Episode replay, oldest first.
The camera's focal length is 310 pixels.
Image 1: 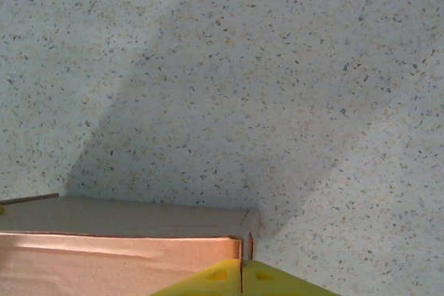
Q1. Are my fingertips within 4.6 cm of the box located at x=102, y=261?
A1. No

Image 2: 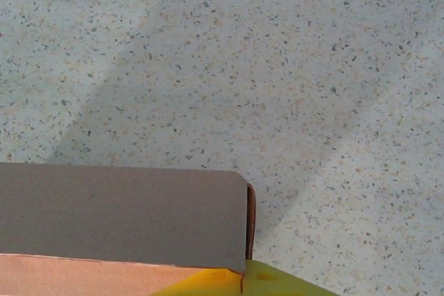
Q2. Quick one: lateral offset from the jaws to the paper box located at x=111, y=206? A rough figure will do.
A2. 4 cm left

